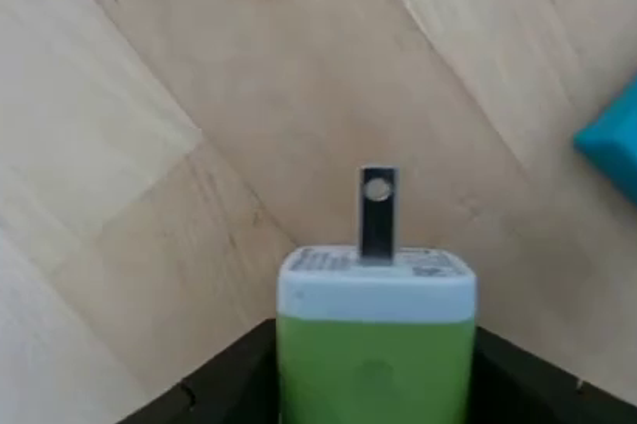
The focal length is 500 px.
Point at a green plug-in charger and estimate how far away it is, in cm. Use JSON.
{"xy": [375, 297], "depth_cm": 7.9}
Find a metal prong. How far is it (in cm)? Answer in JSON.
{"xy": [378, 175], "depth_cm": 9.0}
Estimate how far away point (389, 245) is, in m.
0.091
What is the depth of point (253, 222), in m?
0.106
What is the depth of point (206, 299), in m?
0.109
